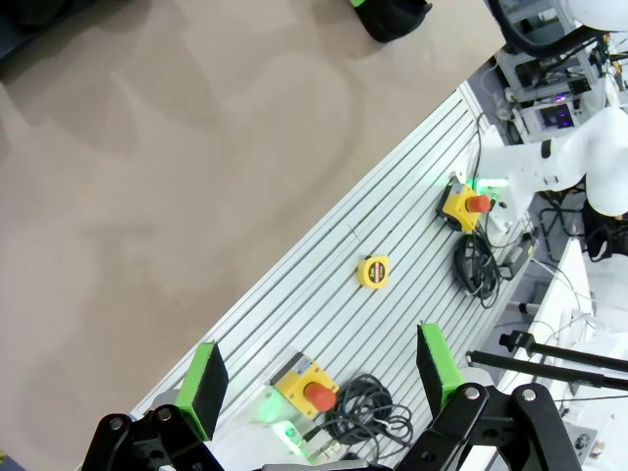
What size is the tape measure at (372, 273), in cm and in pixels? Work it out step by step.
True size ≈ 5.6 cm
Endpoints: (372, 256), (372, 287)
Apparent size = 287 - 256 = 31 px
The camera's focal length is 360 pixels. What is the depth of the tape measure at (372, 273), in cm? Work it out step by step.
Depth = focal length · true size / apparent size = 360 · 5.6 / 31 = 65.0 cm
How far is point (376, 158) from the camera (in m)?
0.487
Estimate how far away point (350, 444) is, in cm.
60.4
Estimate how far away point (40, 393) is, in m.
0.277
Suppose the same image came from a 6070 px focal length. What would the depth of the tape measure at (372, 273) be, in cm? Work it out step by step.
Depth = focal length · true size / apparent size = 6070 · 5.6 / 31 = 1096.5 cm
